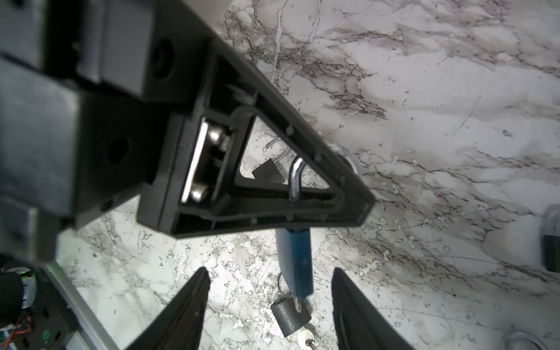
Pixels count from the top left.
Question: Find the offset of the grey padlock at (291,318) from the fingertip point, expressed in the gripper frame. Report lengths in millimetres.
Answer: 21 mm right, then 120 mm down, then 46 mm forward

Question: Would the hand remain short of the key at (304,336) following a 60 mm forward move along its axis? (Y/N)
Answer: N

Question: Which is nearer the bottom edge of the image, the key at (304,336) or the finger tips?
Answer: the key at (304,336)

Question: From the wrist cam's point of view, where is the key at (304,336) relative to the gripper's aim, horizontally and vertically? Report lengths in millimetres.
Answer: 34 mm right, then 137 mm down

